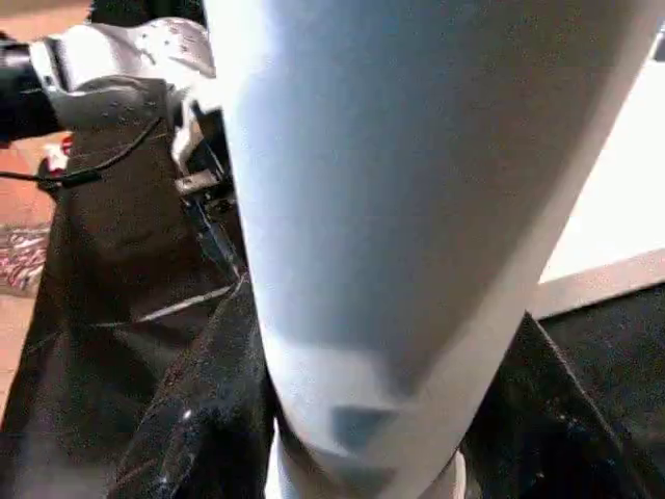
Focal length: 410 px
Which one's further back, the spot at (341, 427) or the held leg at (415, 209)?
It's the spot at (341, 427).
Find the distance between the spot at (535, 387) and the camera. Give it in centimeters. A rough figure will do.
The camera is 7 cm from the spot at (535, 387).
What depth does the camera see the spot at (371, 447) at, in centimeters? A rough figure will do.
Close to 7 cm.
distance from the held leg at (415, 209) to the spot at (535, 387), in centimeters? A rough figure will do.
About 4 cm.
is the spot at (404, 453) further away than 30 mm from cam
Yep.
